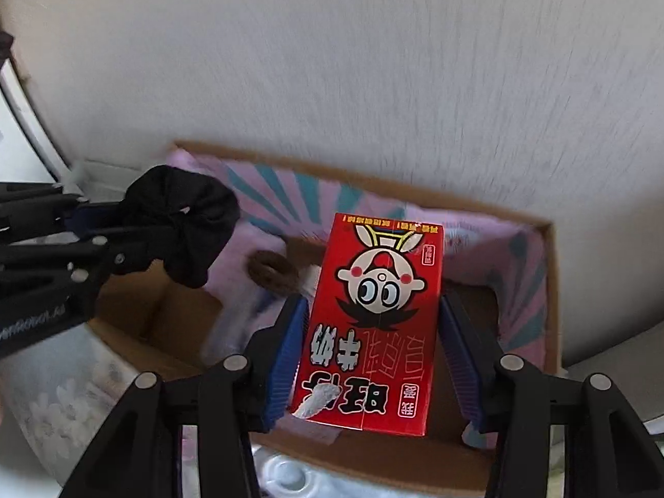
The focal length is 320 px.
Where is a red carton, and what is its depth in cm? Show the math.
Pixel: (372, 325)
Edge pixels: (311, 315), (435, 332)
Size in the image = √((435 - 311)² + (332 - 315)²) = 125 px
Real size ≈ 4.5 cm
Depth = focal length · real size / size in the image = 320 · 4.5 / 125 = 11.5 cm
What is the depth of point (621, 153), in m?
0.142
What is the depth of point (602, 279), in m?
0.230
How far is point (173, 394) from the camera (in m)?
0.063
